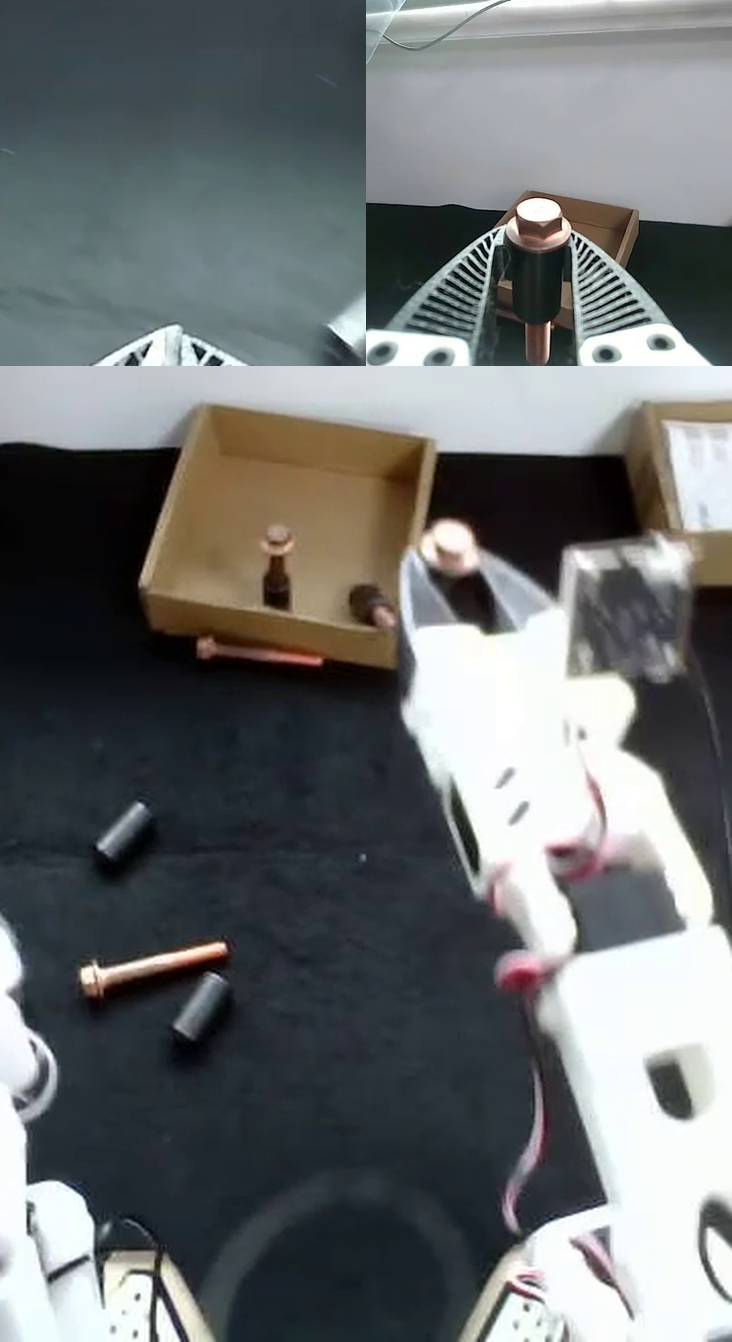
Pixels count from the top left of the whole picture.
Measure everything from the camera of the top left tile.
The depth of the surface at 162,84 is 517 millimeters.
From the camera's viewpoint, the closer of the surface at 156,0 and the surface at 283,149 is the surface at 283,149.
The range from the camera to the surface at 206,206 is 410 millimeters.
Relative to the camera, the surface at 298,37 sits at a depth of 553 millimeters.
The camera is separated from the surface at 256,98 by 494 millimeters.
